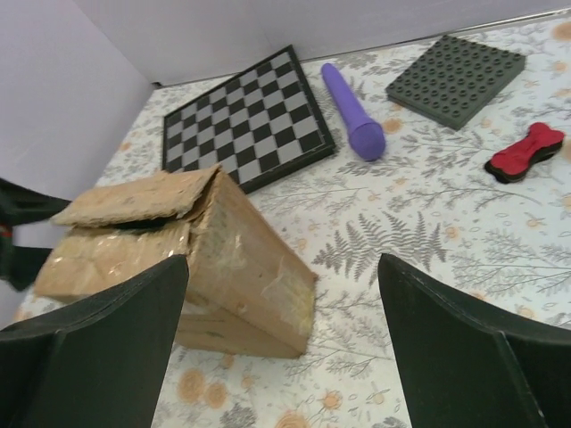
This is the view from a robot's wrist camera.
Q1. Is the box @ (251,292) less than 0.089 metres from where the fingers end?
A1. No

